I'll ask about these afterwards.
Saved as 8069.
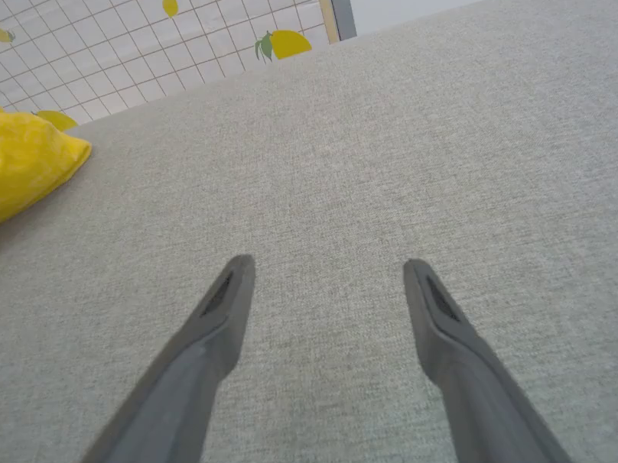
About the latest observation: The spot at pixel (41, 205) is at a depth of 10.0 inches.
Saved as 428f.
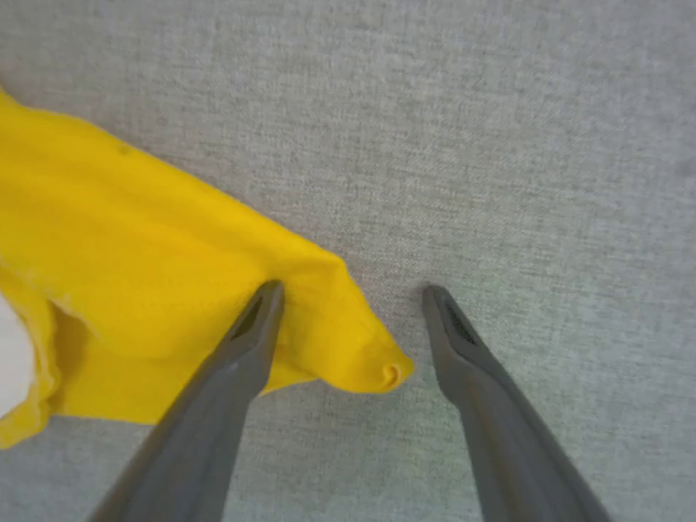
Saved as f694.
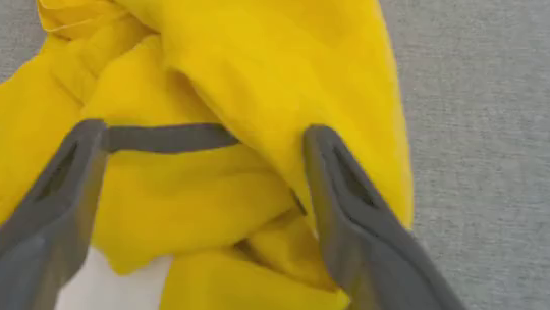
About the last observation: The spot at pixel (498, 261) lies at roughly 7.5 inches from the camera.
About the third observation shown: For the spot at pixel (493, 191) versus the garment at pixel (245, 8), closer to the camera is the garment at pixel (245, 8).
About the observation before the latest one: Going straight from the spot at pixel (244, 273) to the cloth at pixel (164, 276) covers 0.9 inches.
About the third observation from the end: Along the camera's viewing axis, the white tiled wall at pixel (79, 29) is 29.5 inches out.
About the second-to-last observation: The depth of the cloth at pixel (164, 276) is 3.9 inches.
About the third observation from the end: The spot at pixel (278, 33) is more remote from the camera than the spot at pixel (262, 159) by 22.0 inches.
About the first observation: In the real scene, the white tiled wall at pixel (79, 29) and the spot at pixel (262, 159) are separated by 30.6 inches, point to point.
